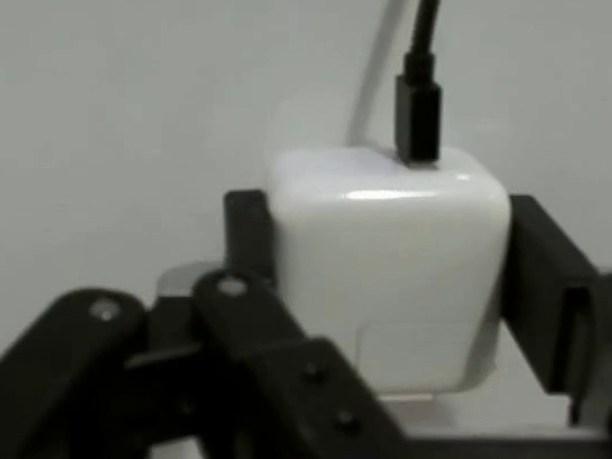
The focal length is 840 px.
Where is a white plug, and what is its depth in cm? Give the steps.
Pixel: (388, 227)
Edges: (388, 154), (388, 393)
Size in pixels = 393 − 154 = 239 px
Actual size ≈ 4.7 cm
Depth = focal length × actual size / size in pixels = 840 × 4.7 / 239 = 16.5 cm
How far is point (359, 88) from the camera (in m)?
0.183
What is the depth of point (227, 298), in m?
0.122
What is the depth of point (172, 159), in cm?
19.1
